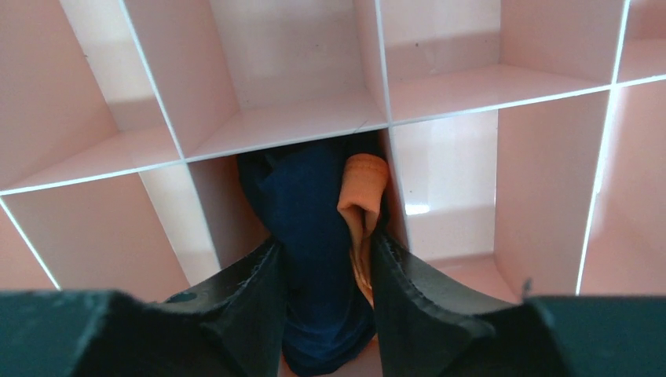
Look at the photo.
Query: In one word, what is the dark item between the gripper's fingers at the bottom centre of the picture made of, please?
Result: Fabric
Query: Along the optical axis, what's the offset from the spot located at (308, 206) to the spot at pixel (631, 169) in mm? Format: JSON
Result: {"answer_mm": 55}
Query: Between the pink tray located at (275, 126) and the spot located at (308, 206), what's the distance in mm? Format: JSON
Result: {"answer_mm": 30}
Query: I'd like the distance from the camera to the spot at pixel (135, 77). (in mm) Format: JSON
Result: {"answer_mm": 149}
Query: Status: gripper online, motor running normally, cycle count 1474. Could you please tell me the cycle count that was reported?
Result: The reported cycle count is 1474.
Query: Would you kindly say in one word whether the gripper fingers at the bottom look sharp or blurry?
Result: Blurry
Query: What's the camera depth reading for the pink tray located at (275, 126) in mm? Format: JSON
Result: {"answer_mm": 115}
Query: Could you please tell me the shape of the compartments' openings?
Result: Roughly rectangular
